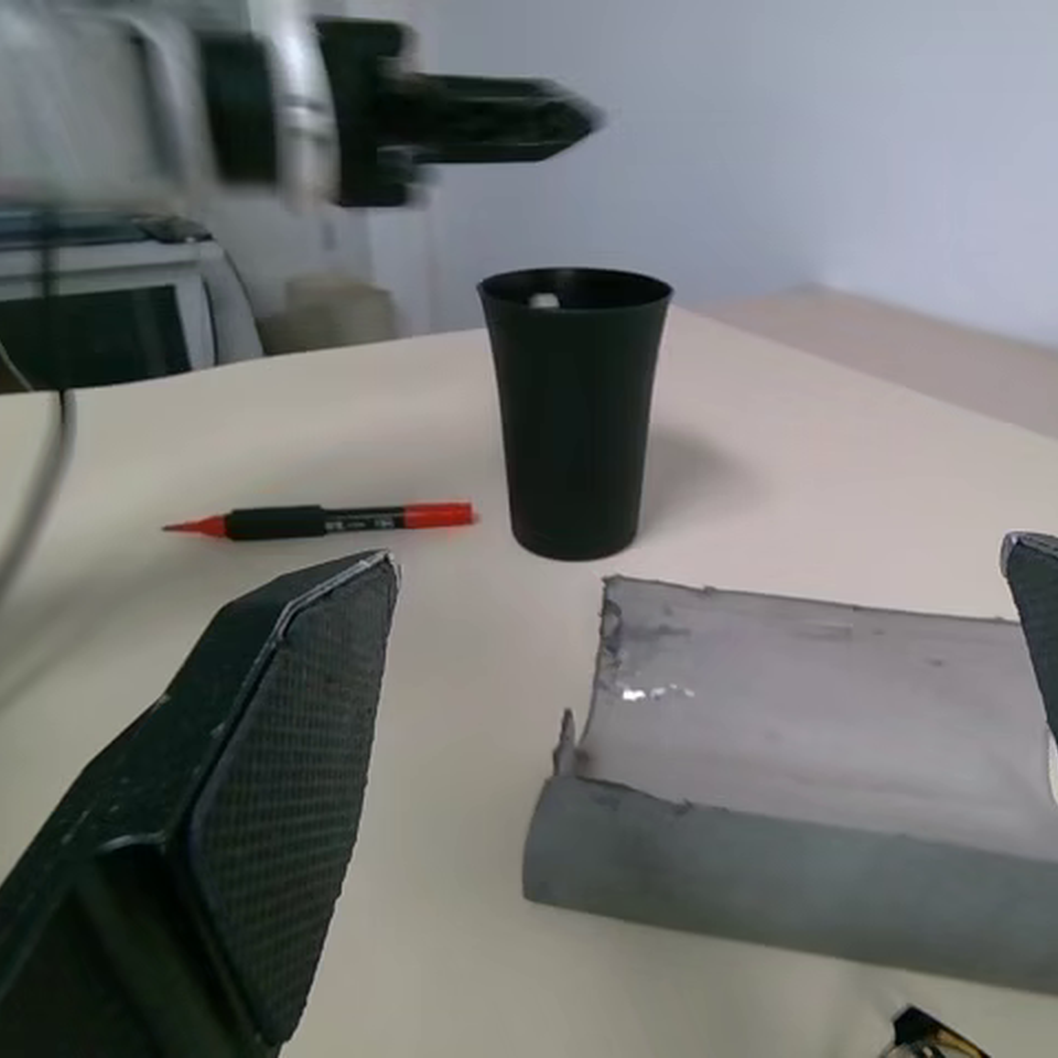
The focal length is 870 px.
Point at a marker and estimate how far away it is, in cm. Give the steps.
Pixel: (258, 523)
Opposite edges: (164, 529), (472, 513)
Span in the image = √((472 − 164)² + (529 − 513)²) = 308 px
Real span ≈ 14.1 cm
Distance = focal length × real span ÷ span in the image = 870 × 14.1 ÷ 308 = 39.8 cm
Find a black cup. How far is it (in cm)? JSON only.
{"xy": [571, 430], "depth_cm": 35.7}
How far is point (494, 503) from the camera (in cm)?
43.7
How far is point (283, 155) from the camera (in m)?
0.259
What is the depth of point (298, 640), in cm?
7.3
